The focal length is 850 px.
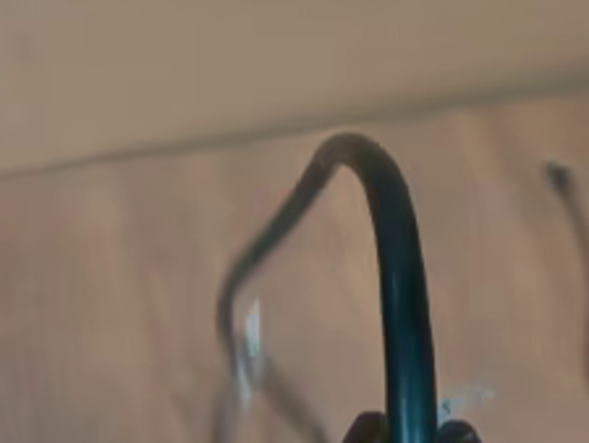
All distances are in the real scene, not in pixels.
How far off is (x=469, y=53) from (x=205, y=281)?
0.25m

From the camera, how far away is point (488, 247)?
2.042 feet

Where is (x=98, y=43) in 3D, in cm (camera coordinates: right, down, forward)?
(-11.7, -10.9, 53.5)

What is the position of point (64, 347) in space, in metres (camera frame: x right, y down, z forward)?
(-0.144, 0.079, 0.579)

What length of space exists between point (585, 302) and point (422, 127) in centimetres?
18.6

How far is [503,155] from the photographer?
26.01 inches

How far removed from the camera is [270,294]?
0.60m

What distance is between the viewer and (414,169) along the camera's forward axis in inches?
25.67

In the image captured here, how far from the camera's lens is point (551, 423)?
0.56 metres

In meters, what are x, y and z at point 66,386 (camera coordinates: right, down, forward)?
(-0.139, 0.102, 0.567)

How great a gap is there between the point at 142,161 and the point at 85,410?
0.18 m

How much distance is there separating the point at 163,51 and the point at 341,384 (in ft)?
0.80

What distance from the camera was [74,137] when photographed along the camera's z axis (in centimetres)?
61.9

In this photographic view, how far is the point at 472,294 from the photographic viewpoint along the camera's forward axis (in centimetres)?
60.4

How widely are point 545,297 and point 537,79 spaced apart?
175 millimetres

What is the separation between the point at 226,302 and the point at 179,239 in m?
0.06

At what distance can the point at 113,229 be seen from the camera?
619 millimetres

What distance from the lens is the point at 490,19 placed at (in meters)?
0.57
